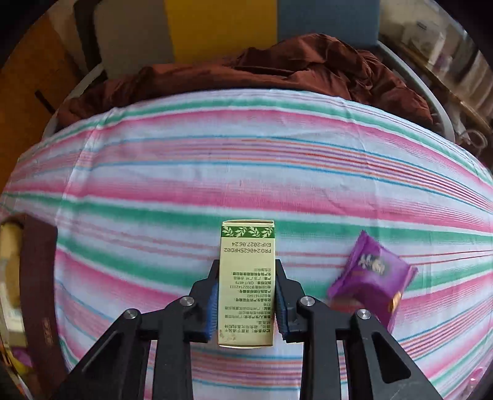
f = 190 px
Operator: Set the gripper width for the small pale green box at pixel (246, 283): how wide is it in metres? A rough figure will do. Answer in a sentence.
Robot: It's about 0.03 metres across.
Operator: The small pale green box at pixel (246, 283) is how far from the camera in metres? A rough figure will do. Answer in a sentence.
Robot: The small pale green box at pixel (246, 283) sits about 0.09 metres away.
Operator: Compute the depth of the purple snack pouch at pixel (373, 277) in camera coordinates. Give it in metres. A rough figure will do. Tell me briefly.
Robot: Approximately 0.09 metres.
